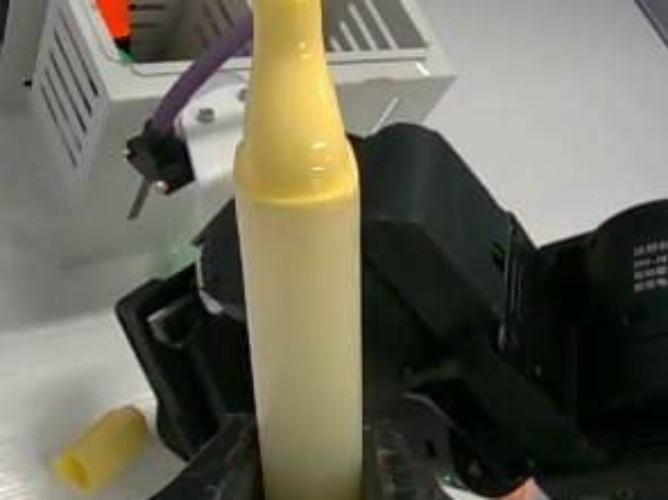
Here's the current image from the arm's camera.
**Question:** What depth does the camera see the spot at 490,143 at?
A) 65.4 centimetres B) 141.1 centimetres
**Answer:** A

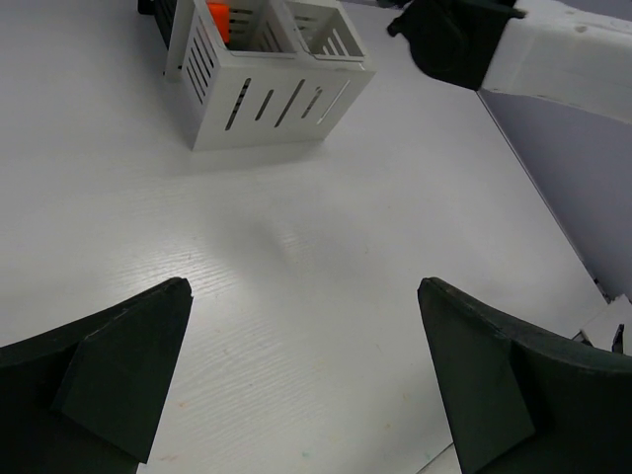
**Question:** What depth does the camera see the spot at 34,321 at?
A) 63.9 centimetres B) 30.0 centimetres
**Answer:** B

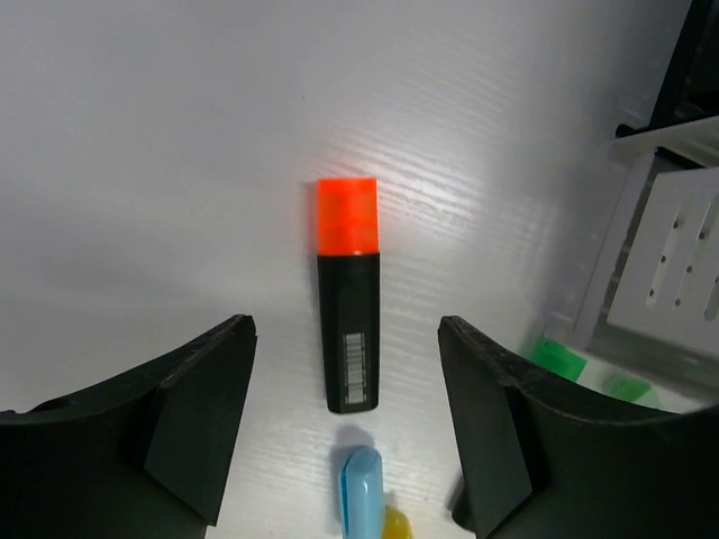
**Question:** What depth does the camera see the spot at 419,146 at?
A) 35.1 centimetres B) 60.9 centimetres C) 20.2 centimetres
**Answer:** C

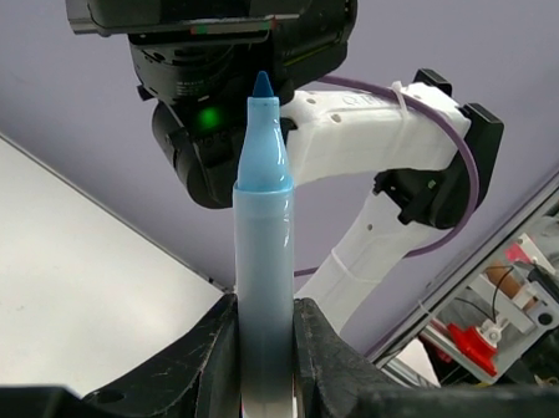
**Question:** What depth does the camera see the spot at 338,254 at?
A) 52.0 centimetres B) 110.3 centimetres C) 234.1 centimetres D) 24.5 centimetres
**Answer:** A

